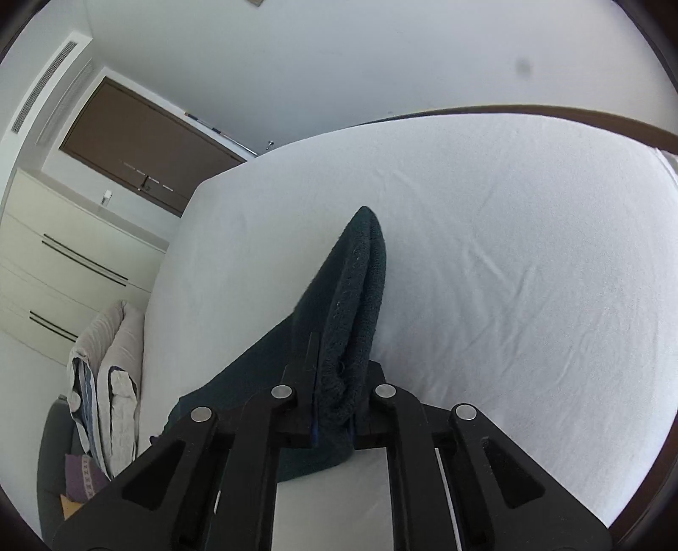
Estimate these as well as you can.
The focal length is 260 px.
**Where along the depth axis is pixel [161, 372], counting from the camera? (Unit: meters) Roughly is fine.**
0.57 meters.

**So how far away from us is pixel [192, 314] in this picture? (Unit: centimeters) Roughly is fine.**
49 centimeters.

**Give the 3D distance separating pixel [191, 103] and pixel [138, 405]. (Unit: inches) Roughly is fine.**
90 inches.

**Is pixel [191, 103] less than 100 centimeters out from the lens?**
No.

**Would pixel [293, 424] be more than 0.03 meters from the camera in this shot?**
Yes.

